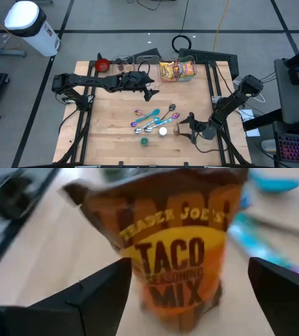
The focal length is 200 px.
What do the fingertips have to move, sideways, up/down and forward/back, to reach the taco packet near x=178, y=239 (metres)?

Left by 0.007 m, up by 0.019 m, back by 0.010 m.

